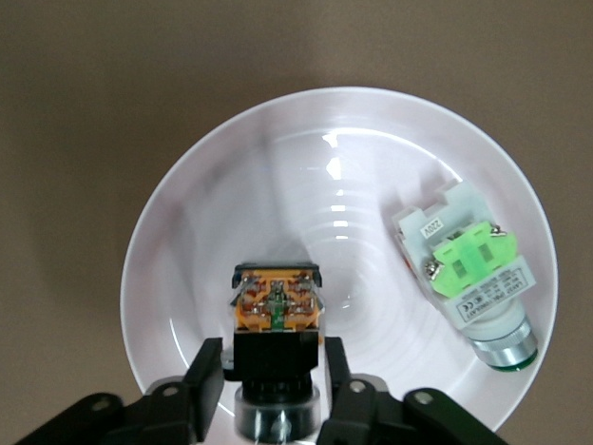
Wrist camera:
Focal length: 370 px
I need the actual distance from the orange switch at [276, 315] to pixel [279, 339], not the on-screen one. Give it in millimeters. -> Around 9 mm.
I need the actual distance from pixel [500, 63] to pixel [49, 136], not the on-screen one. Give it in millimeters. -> Around 192 mm.
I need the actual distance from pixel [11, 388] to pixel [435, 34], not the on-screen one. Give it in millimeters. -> Around 247 mm.
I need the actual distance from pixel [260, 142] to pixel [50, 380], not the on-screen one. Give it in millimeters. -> Around 148 mm.
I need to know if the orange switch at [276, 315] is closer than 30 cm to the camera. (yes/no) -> Yes.
